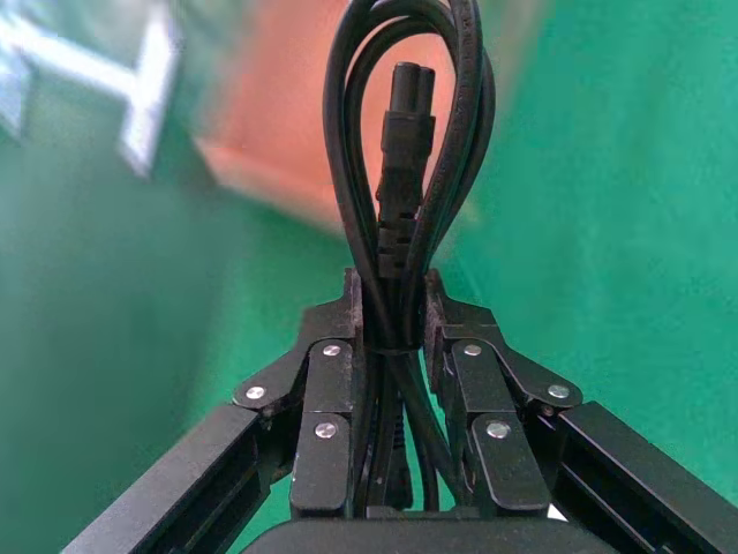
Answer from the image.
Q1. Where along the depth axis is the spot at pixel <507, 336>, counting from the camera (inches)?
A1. 12.2 in

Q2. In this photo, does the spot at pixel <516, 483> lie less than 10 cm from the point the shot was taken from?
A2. yes

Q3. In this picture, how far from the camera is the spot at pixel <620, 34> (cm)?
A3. 28.6 cm

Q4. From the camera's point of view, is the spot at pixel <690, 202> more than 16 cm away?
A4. yes

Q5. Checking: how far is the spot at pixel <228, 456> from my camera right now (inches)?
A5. 3.7 in

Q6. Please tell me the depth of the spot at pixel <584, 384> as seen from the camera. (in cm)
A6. 29.0 cm

